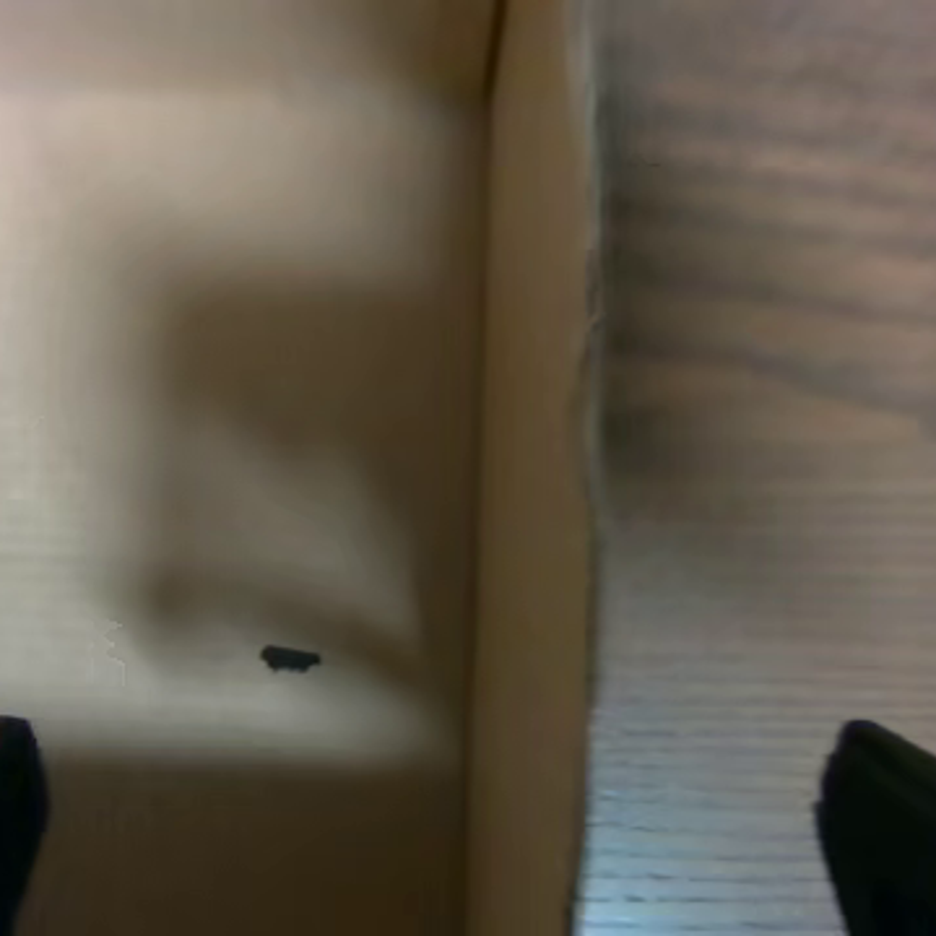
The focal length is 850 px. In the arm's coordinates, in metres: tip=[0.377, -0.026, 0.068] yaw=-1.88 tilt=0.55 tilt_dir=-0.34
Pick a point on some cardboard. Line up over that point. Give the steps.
Cardboard: at (201, 391)
Where the gripper would land: (412, 668)
Gap right in the picture ≈ -0.046 m
Gap up in the picture ≈ 0.058 m
Picture right, in the arm's axes = (cos(yaw), sin(yaw)) = (cos(-1.88), sin(-1.88)) = (-0.304, -0.953)
Picture up, in the arm's axes = (-sin(yaw), cos(yaw)) = (0.953, -0.304)
Move = gap right × picture right + gap up × picture up = -0.046 × (-0.304, -0.953) + 0.058 × (0.953, -0.304) = (0.069, 0.026) m
Target = tip + move = (0.377, -0.026) + (0.069, 0.026) = (0.446, 0.000) m
Distance to move = √(0.069² + 0.026²) = 0.074 m
Lined up before moving (within 0.02 m)? 0.074 ≥ 0.02, so no
